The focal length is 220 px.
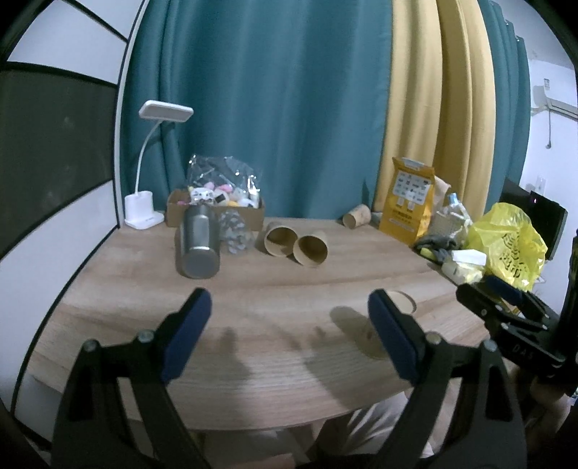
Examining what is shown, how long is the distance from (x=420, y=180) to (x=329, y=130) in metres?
0.320

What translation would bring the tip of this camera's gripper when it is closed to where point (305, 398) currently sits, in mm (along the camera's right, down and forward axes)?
(20, 152, 68)

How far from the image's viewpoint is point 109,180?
15.81 inches

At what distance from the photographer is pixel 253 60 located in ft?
1.524

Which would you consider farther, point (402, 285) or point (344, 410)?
point (402, 285)

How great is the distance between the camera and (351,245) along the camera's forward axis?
58.9 centimetres

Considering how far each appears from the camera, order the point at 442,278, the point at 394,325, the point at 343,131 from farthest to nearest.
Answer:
the point at 343,131 → the point at 442,278 → the point at 394,325

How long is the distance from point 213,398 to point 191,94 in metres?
0.662

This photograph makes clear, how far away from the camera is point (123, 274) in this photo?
32.6cm

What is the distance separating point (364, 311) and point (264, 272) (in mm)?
201

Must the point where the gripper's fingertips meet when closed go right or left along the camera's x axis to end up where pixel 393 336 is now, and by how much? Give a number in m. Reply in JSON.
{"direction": "right", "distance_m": 0.046}

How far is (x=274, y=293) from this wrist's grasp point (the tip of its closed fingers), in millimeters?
252

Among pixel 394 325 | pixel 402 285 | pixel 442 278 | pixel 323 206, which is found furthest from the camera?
pixel 323 206

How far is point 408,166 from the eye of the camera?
57.6 cm

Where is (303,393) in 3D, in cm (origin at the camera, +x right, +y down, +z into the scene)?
(1.8, 18.3, 20.5)

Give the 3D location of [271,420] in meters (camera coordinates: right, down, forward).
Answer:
(-0.017, 0.194, 0.168)

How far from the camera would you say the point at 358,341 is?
290 millimetres

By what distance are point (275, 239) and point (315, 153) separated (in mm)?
327

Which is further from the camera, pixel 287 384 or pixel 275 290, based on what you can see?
pixel 275 290

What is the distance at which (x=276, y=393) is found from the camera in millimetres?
201

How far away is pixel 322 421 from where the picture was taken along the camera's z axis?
0.176 meters

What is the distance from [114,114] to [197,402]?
1.945 feet

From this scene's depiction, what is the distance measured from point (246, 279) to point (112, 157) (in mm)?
450

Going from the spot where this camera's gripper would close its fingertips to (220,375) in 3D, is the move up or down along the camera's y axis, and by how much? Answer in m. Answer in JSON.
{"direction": "down", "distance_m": 0.130}

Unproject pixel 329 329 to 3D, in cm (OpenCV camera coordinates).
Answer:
(6.3, 14.5, 30.9)

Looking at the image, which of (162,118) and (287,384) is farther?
(162,118)

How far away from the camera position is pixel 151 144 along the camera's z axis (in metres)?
0.475
